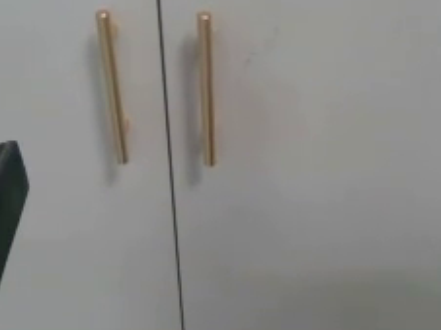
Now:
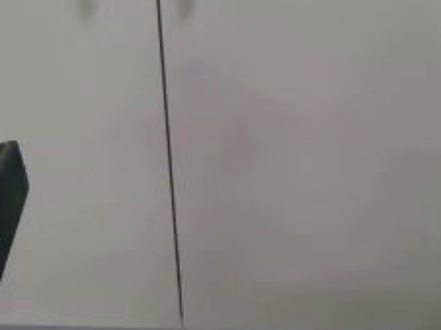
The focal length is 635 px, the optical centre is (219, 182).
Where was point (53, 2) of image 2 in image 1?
[83, 173]
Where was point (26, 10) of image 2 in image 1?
[60, 179]
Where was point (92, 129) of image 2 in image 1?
[113, 262]
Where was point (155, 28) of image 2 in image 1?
[168, 192]
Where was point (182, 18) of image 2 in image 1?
[191, 185]
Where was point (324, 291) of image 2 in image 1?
out of view
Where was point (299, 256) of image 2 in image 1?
out of view
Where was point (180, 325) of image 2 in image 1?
out of view
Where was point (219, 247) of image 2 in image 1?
out of view
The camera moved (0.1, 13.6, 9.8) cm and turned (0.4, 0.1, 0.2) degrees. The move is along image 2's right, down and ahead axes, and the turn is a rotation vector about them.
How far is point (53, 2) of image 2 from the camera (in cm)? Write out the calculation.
Same point in image 1: (83, 173)
Lens distortion: small
Without the rotation = (83, 173) rotated by (-0.4, -0.1, -0.2) degrees = (82, 178)
Shift in y = 178 - 2 = 176 px
Pixels from centre = 178 - 182 = -4 px
Depth = (focal length · move down - pixels from centre · move ahead) / shift = (635 · 13.6 - (-4) · 9.8) / 176 = (8636 - (-39.2)) / 176 = 8675.2 / 176 = 49.3 cm
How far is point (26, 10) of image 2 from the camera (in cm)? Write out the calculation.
Same point in image 1: (60, 179)
Lens distortion: small
Without the rotation = (60, 179) rotated by (-0.4, -0.1, -0.2) degrees = (59, 184)
Shift in y = 184 - 10 = 174 px
Pixels from centre = 184 - 182 = 2 px
Depth = (focal length · move down - pixels from centre · move ahead) / shift = (635 · 13.6 - 2 · 9.8) / 174 = (8636 - 19.6) / 174 = 8616.4 / 174 = 49.5 cm
